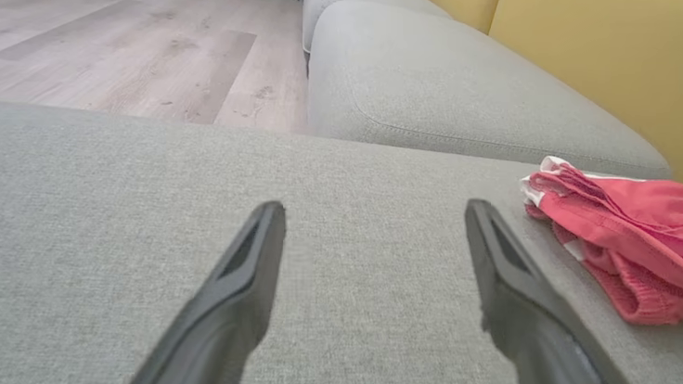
How far do you reckon pixel column 655, row 69 is from pixel column 172, row 27? Answer in centimetres. Digits only.
Answer: 197.2
At what distance from the camera does pixel column 655, row 69 appear? Answer in centimetres. Digits only.
Answer: 81.0
Does the gap between the lens and pixel column 172, row 27 exceed 490 cm?
Answer: No
